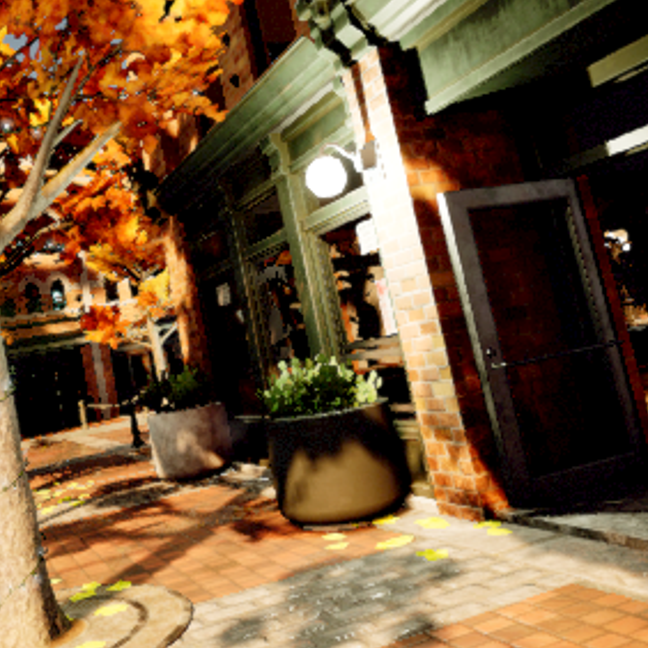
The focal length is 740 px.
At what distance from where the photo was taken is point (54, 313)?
25.8m

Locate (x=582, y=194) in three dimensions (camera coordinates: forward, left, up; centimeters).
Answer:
(631, -195, 106)

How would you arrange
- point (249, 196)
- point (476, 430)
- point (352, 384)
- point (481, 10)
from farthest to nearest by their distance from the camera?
1. point (249, 196)
2. point (352, 384)
3. point (476, 430)
4. point (481, 10)

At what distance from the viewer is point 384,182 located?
5.77m

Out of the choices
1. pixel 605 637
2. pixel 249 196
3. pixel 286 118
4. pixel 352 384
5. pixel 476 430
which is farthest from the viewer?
pixel 249 196

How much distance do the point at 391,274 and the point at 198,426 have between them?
162 inches

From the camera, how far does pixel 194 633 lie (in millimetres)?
4055

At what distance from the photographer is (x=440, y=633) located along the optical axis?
12.4ft

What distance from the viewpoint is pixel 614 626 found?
3689mm

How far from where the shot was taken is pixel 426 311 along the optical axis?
5.63m

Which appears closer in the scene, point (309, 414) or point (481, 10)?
point (481, 10)

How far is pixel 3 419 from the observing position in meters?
4.07

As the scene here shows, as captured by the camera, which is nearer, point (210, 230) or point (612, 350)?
point (612, 350)

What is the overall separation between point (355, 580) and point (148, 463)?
7.77m

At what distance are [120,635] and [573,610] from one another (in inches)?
90.6

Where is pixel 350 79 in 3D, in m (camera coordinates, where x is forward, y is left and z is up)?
(5.91, -0.18, 1.97)

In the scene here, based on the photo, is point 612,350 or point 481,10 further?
point 612,350

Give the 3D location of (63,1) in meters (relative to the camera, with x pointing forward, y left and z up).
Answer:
(3.42, 1.31, 1.64)

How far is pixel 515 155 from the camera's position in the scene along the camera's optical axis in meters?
6.05

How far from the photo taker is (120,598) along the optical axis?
4761mm

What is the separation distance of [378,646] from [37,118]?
25.3 feet

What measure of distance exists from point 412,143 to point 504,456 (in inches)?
89.4

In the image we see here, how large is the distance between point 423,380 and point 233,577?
6.54 feet
